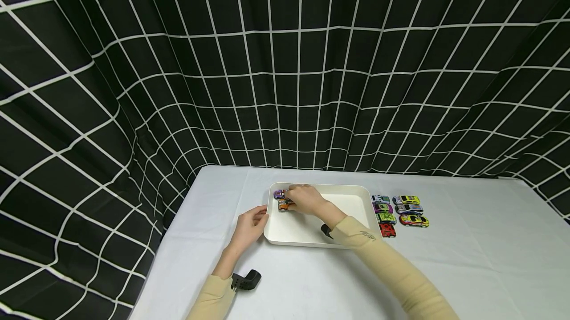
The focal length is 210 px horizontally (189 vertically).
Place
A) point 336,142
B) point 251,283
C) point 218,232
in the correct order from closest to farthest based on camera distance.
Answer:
point 251,283
point 218,232
point 336,142

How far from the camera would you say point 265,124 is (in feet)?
1.86

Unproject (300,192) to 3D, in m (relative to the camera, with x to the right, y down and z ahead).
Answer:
(0.047, 0.083, 0.483)

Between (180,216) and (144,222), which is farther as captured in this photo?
(180,216)

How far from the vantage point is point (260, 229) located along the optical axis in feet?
1.55

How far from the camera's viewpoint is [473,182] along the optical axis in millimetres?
642

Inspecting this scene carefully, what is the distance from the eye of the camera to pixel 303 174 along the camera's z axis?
674 mm

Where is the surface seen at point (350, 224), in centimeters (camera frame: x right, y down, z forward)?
(13.4, 13.6, 40.1)

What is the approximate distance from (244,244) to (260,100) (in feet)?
1.18

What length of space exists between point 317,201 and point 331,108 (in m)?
0.26

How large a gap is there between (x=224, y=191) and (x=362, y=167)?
0.43 m

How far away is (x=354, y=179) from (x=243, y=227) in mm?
368

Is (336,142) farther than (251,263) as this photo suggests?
Yes

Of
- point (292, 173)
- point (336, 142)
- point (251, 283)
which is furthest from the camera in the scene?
point (292, 173)

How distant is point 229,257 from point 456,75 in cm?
60.9

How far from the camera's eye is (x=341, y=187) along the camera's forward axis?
0.61 m

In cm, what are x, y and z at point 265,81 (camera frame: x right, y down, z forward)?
(-3.3, -19.4, 47.1)

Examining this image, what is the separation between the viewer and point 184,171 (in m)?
0.67

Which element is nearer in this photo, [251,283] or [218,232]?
[251,283]

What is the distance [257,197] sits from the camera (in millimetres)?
610

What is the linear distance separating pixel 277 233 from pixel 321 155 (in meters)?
0.28

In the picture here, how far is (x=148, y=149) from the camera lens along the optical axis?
0.52 meters

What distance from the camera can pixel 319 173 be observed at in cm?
67.0
